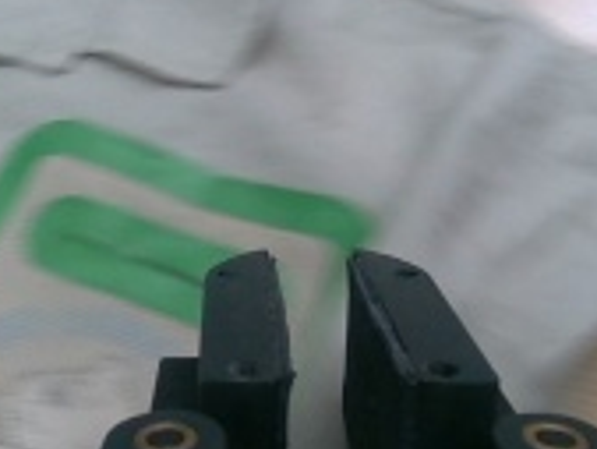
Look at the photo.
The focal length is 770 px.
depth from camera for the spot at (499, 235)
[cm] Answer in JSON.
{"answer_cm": 17.4}
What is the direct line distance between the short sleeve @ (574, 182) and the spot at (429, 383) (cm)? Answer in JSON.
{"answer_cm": 12.0}
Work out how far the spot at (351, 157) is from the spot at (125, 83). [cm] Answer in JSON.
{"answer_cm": 6.5}
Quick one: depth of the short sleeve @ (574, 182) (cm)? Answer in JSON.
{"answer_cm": 18.5}
